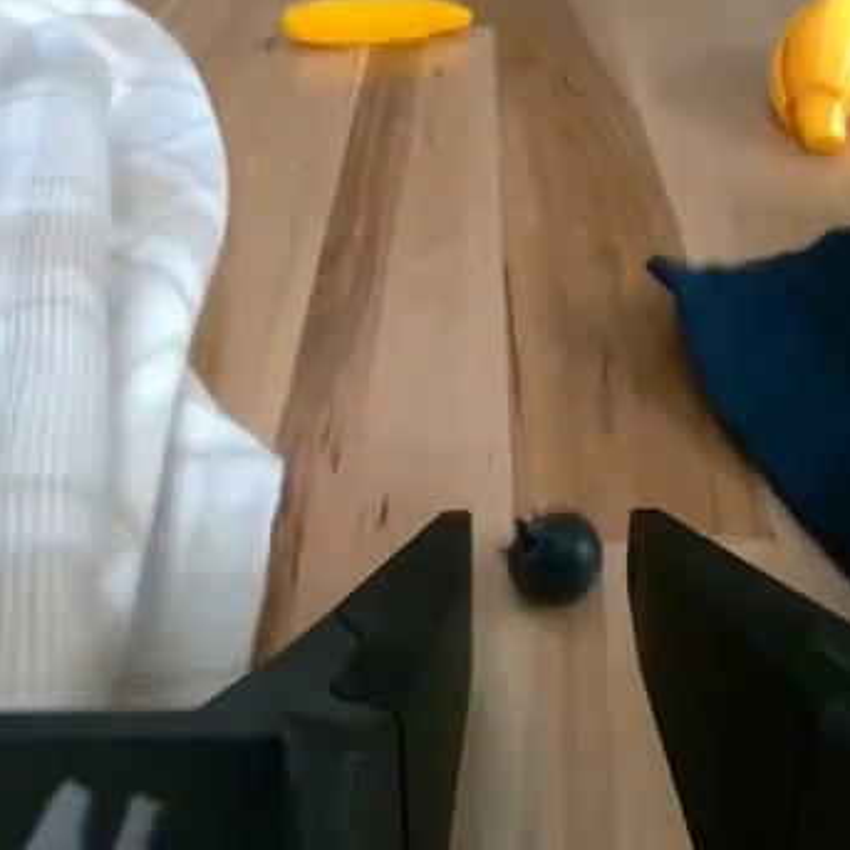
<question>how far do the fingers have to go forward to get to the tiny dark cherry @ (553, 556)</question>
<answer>about 0.9 cm</answer>
